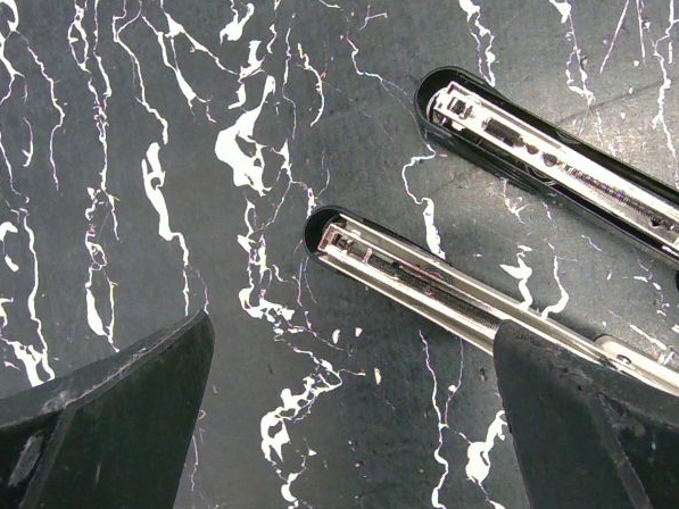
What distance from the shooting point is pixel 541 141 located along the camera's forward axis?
194 mm

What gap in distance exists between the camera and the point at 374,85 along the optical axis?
0.23 metres

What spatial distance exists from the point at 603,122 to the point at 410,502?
0.664ft

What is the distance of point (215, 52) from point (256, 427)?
0.20m

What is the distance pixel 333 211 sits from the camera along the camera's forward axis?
242 mm

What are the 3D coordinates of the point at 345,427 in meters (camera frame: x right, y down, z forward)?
(0.003, 0.089, 0.251)

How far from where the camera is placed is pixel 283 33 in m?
0.24

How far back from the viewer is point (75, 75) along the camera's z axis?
279mm

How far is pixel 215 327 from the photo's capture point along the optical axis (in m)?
0.27

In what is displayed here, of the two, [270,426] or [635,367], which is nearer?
[635,367]

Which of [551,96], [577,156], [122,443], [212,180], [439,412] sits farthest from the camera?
[212,180]

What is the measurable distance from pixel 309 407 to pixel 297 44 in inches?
7.19

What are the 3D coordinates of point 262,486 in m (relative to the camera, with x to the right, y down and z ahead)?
(-0.042, 0.127, 0.266)

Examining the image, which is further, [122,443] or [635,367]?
[635,367]

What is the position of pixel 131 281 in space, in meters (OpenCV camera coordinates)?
(-0.116, 0.015, 0.279)

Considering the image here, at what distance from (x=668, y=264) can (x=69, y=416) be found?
0.22m

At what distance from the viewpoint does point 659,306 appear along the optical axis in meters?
0.21

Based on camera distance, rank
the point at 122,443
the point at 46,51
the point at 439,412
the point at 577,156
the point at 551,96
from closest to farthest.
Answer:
1. the point at 122,443
2. the point at 577,156
3. the point at 551,96
4. the point at 439,412
5. the point at 46,51

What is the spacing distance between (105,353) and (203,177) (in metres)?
0.12

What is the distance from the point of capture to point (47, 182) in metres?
0.29

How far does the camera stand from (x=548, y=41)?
212mm

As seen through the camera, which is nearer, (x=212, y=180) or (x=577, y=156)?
(x=577, y=156)

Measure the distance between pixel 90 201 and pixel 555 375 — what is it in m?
0.27
